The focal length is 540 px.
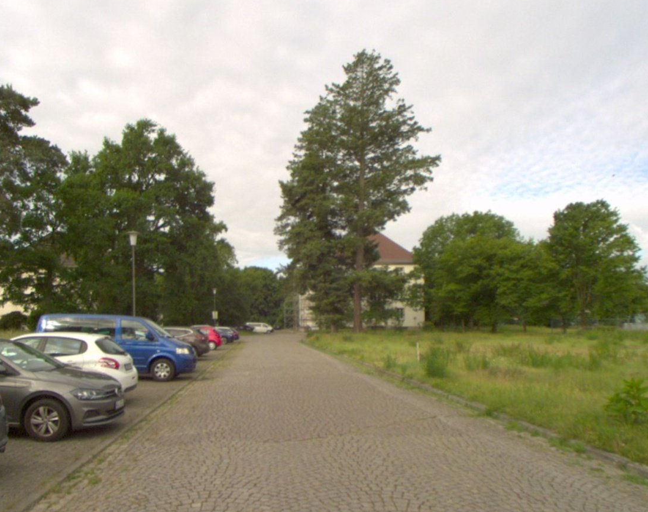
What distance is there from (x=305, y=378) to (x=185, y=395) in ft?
14.9

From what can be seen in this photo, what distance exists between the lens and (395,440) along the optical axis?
25.4ft

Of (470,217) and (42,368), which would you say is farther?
(470,217)

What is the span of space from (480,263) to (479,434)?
53962 mm

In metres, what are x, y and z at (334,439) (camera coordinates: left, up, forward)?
(-0.13, -2.67, 7.62)

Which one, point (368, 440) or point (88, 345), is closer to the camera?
point (368, 440)

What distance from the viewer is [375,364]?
67.2ft

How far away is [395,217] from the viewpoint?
2383 inches

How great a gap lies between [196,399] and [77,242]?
156 ft

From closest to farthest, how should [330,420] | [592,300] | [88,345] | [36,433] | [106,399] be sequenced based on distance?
[36,433] < [106,399] < [330,420] < [88,345] < [592,300]

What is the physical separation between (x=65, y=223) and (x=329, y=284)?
1079 inches

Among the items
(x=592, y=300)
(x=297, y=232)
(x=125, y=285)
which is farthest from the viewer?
(x=125, y=285)

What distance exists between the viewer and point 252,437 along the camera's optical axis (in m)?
7.79

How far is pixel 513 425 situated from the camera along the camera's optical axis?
860cm

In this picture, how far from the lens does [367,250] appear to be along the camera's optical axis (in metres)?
58.9

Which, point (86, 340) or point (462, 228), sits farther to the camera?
point (462, 228)

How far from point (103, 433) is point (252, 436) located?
2183 millimetres

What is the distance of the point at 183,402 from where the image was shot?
38.5 ft

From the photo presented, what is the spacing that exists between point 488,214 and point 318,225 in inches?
1396

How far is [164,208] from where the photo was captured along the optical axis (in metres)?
61.9

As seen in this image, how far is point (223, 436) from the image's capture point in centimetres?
782

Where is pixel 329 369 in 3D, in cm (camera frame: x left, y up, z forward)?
(-12, -421, 1960)

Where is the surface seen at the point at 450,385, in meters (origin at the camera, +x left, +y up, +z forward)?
(-2.93, -3.09, 12.90)
